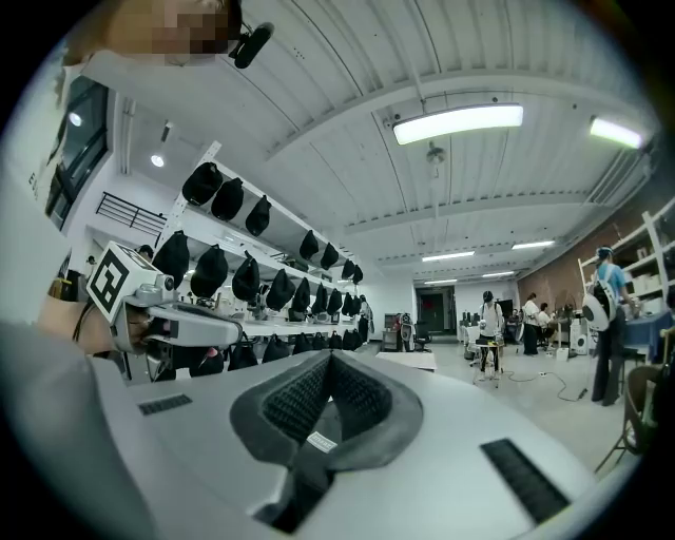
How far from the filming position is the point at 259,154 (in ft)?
5.255

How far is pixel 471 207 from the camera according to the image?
1.990 m

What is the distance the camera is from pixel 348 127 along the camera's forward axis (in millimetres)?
1296

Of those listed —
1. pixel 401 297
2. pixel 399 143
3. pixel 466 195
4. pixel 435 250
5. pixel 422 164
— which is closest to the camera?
pixel 399 143

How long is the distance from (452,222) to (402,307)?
3.068 meters

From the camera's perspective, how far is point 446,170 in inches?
63.57

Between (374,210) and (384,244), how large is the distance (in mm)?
1355

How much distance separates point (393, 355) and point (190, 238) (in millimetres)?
2208

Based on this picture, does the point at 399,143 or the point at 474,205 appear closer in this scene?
the point at 399,143

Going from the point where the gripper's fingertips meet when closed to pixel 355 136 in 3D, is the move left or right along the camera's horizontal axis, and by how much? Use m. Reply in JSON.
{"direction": "right", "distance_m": 0.234}

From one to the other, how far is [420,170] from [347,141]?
3.318ft

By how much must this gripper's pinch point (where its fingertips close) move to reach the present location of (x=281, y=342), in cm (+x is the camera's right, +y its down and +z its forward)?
(-32.9, 38.5, 80.9)

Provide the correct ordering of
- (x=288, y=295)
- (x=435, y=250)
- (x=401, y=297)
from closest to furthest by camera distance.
1. (x=288, y=295)
2. (x=435, y=250)
3. (x=401, y=297)

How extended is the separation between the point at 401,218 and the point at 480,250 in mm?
2808

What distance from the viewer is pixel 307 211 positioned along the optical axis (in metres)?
2.758

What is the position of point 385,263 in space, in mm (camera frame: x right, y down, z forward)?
(1526, -270, 4656)

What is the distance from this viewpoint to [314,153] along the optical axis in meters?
1.642

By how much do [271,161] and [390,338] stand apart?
16.702ft

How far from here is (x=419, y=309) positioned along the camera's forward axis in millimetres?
4984

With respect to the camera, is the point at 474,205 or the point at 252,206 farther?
the point at 474,205

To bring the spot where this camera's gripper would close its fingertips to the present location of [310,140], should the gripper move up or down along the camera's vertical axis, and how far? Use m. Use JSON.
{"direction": "up", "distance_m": 1.352}

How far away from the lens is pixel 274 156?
1.472 meters

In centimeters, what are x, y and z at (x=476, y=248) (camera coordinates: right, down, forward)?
(375.1, -63.1, 337.6)

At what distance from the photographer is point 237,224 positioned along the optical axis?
1.277m

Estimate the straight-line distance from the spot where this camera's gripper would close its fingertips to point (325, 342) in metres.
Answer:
1.275

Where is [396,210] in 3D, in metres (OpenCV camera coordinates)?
(1.071, -1.083, 2.578)
